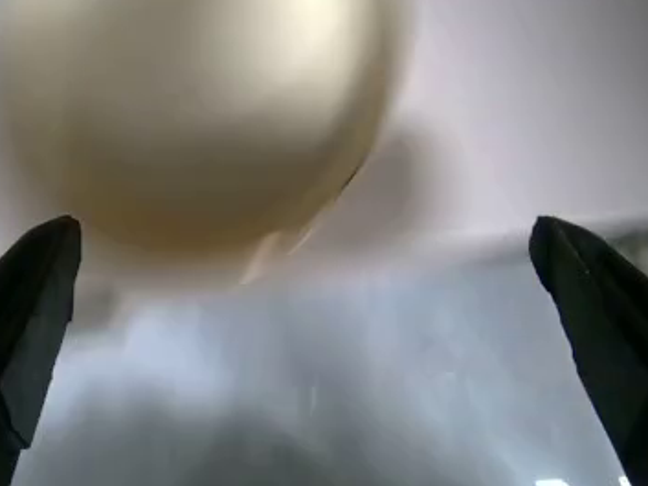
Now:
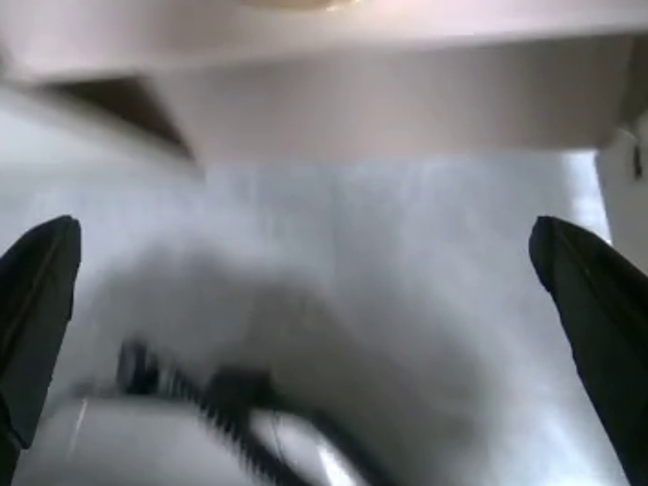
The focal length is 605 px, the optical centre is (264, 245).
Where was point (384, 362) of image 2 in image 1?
out of view
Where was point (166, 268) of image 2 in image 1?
[106, 420]
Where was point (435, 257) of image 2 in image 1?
[409, 372]
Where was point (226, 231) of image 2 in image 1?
[169, 370]
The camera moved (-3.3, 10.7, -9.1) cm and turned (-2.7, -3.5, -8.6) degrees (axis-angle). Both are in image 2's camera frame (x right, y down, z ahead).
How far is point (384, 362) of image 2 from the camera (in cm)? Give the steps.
Same point in image 1: out of view, so can't triangulate
Depth by eye ≈ 70.0 cm
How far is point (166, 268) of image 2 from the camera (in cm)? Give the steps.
Same point in image 1: (106, 420)
Lens distortion: small
With the camera's turn undone = (106, 420) rotated by (2.7, 3.5, 8.6) degrees = (125, 365)
Parallax in y = 365 - 268 = 97 px
Pixels from centre = 365 - 245 = 120 px
Depth = (focal length · move down - pixels from centre · move ahead) / parallax = (605 · 10.7 - 120 · (-9.1)) / 97 = (6473.5 - (-1092)) / 97 = 7565.5 / 97 = 78.0 cm
